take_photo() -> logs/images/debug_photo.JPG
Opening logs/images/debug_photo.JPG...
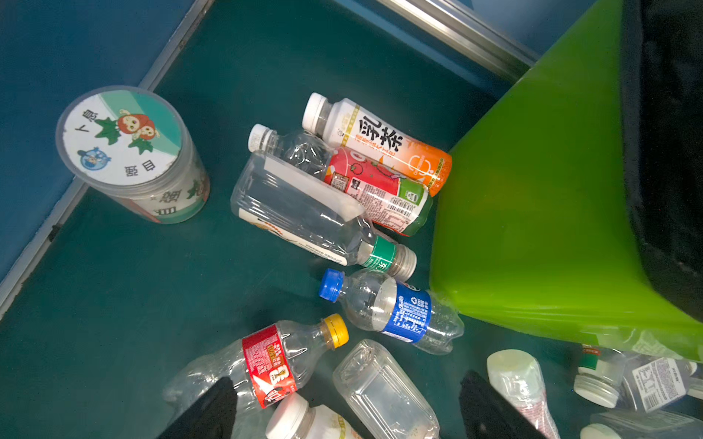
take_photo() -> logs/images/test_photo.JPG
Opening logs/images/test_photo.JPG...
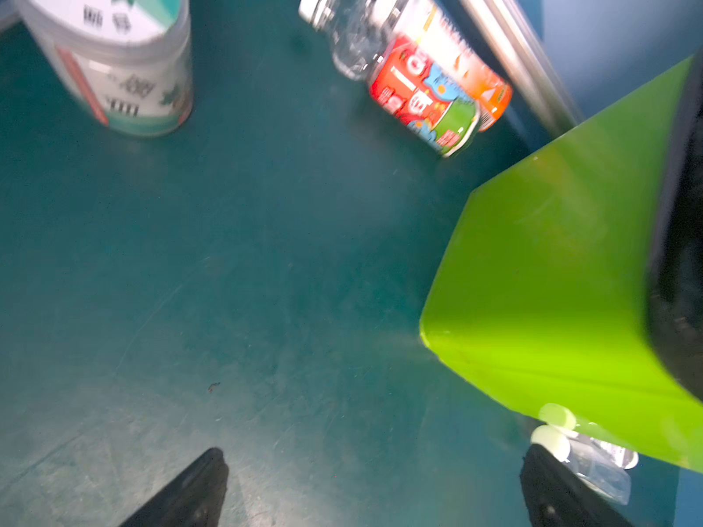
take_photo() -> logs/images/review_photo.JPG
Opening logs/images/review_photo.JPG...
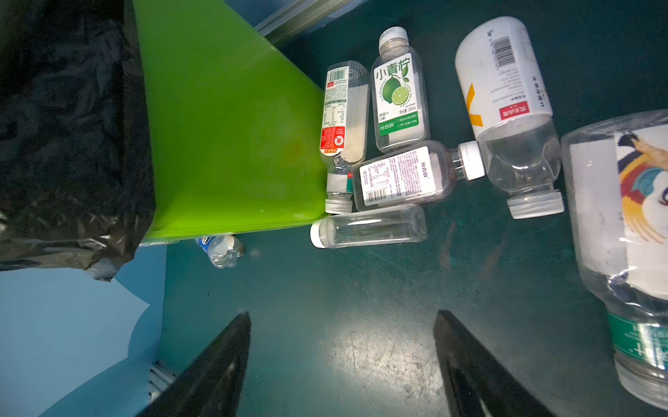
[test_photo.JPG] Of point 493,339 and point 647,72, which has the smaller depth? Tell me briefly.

point 493,339

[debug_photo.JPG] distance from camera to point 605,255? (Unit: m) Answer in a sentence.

It's 0.149m away.

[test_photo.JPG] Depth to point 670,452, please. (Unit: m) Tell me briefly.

Somewhere near 0.214m.

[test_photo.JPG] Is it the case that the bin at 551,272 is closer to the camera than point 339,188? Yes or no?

Yes.

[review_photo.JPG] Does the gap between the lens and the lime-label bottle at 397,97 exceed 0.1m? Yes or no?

Yes.

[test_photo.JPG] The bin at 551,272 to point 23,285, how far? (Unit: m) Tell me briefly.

Approximately 0.362m.

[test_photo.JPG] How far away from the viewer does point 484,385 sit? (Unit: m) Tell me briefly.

Roughly 0.325m from the viewpoint.

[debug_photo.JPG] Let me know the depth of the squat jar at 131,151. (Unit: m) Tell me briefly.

Roughly 0.188m from the viewpoint.

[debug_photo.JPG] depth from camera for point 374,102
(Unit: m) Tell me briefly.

Roughly 0.378m from the viewpoint.

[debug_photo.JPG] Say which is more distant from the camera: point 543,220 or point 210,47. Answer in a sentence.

I'd go with point 210,47.

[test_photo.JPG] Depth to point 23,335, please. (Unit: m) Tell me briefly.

Roughly 0.204m from the viewpoint.

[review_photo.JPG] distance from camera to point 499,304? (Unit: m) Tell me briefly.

0.260m, roughly.

